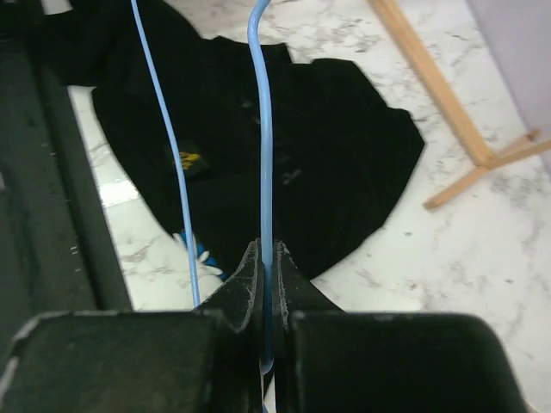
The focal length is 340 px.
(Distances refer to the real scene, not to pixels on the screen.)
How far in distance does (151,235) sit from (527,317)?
570 mm

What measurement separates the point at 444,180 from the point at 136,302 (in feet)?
1.578

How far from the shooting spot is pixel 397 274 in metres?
0.478

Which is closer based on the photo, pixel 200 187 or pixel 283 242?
pixel 200 187

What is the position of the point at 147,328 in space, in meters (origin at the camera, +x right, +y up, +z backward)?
(-0.013, -0.012, -0.034)

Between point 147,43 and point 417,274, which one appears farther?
point 417,274

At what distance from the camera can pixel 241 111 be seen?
0.418 m

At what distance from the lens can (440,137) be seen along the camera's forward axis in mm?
550

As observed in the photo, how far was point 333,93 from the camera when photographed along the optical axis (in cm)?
47.2

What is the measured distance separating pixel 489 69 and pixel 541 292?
1.311ft

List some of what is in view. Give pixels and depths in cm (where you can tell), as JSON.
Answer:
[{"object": "shirt", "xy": [336, 145], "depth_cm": 46.8}, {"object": "wire", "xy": [265, 129]}]

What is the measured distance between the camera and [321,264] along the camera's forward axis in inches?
16.93

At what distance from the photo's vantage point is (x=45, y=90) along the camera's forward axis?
42.1 cm

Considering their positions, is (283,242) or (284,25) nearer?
(283,242)

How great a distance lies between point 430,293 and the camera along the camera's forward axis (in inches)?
19.08

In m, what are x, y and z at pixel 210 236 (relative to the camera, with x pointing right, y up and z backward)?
(-0.070, -0.032, -0.373)

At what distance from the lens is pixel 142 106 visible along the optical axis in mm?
372
